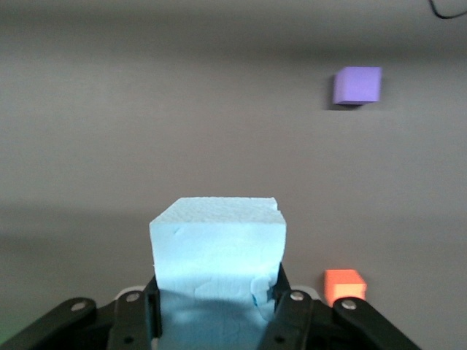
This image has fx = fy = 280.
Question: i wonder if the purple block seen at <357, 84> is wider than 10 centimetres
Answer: No

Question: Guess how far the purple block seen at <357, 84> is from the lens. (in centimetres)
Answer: Approximately 50.3 centimetres

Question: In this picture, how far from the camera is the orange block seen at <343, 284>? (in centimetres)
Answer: Approximately 56.0 centimetres

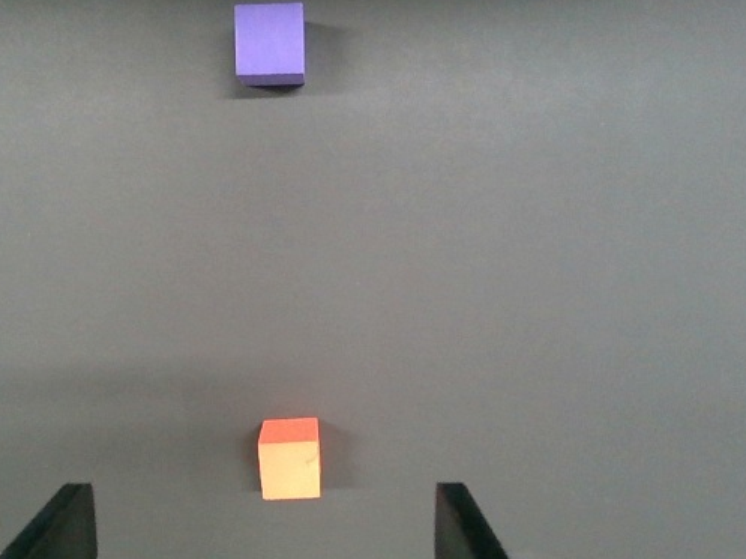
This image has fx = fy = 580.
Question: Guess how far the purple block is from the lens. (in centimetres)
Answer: Approximately 51.2 centimetres

